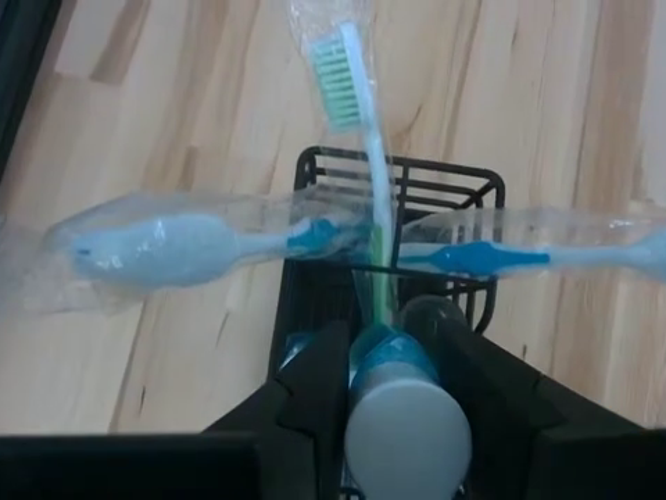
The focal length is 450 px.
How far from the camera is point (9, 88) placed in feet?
0.827

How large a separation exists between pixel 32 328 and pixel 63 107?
0.409 feet

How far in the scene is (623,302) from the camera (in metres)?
0.252

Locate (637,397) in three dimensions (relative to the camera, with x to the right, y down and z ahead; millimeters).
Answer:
(174, 84, 246)

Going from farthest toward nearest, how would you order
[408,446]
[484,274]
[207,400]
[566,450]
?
[207,400]
[484,274]
[408,446]
[566,450]

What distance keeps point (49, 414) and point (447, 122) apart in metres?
0.273

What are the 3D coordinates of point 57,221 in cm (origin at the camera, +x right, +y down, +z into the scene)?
(-15.2, -1.6, 25.4)

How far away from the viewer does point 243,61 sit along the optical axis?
0.877 ft

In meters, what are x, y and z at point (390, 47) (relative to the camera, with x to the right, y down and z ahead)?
(0.035, -0.121, 0.269)

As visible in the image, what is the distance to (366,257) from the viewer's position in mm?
152

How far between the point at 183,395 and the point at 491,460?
0.208 metres

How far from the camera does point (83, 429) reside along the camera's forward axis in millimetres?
241

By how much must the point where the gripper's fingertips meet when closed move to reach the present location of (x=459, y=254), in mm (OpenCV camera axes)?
(24, -19, 30)

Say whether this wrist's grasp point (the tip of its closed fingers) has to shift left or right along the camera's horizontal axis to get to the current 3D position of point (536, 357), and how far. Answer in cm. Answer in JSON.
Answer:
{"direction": "right", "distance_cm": 10.0}

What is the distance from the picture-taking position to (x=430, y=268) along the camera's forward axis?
0.145 metres

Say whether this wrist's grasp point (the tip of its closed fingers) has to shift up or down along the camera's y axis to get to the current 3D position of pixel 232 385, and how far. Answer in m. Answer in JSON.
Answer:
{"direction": "down", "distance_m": 0.053}

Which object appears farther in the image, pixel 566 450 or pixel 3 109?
pixel 3 109

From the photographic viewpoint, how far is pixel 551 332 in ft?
0.820

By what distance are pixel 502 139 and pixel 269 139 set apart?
13.8 centimetres

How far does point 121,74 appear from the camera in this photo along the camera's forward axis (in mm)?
265

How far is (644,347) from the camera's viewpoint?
24.9cm

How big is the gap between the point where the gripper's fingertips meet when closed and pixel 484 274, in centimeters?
4.3

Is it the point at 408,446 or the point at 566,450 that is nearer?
the point at 566,450

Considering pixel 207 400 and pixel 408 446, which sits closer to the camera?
pixel 408 446

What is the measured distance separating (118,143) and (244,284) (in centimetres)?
10.8

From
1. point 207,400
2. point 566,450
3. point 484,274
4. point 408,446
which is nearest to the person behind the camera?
point 566,450

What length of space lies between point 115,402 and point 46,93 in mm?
178
